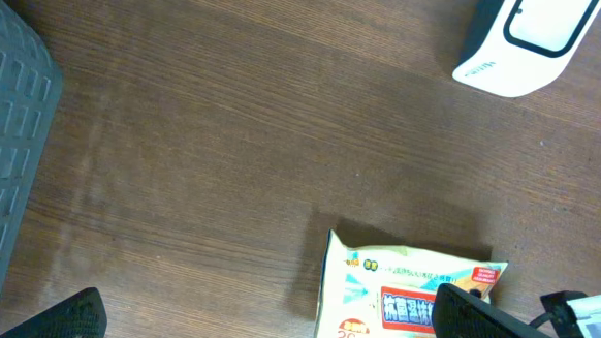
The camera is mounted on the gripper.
To push the white scanner at x=526, y=32 away from the gripper, which side of it should your hand go on, right or left, as seen from the camera?
1. right
2. left
2
I want a half-size crop that includes the part of the dark grid-walled bin at x=0, y=75. Which half do I discard, right or left?
1. left
2. right
2
Were the packet at x=381, y=279 and the white scanner at x=526, y=32 swapped, would the camera then see the white scanner at x=526, y=32 to the right or left of the packet at x=381, y=279?
1. right
2. left
2
To look directly at the dark grid-walled bin at x=0, y=75, should a person facing the camera head-on turn left or right?
1. right
2. left
1
If you convert top-origin pixel y to y-up coordinates using y' = height - y, which has the smaller y', the packet at x=381, y=279 or the white scanner at x=526, y=32?
1. the packet
2. the white scanner
1
